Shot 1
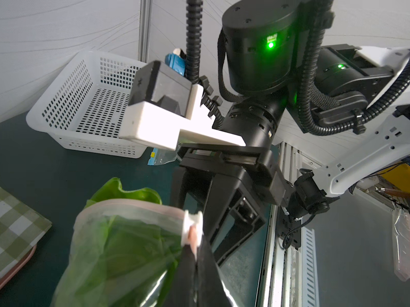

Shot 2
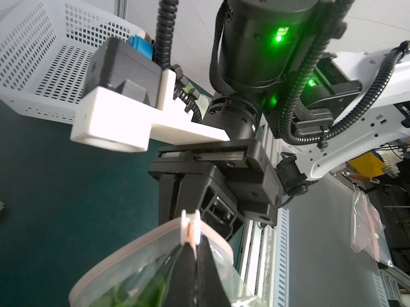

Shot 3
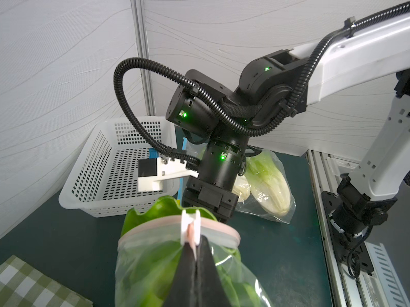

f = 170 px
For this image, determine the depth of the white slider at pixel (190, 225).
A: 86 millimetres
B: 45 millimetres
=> A: 86 millimetres
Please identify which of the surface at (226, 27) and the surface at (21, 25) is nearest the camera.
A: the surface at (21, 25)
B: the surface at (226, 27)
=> A: the surface at (21, 25)
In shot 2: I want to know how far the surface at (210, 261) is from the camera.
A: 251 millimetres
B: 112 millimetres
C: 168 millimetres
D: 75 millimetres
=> D: 75 millimetres
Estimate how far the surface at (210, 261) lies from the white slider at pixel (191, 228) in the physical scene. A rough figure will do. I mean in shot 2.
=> 17 millimetres
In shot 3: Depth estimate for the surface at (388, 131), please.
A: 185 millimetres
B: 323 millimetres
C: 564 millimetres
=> B: 323 millimetres
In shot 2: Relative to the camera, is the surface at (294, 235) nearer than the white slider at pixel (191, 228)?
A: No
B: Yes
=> A: No
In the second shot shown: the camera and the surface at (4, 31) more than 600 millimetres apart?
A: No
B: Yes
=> A: No
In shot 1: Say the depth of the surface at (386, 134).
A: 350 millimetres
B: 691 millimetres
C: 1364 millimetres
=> A: 350 millimetres
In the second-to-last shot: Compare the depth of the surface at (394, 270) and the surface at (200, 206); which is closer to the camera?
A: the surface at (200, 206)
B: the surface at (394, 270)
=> A: the surface at (200, 206)
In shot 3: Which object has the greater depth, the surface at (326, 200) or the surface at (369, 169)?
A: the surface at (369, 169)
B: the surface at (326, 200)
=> B: the surface at (326, 200)
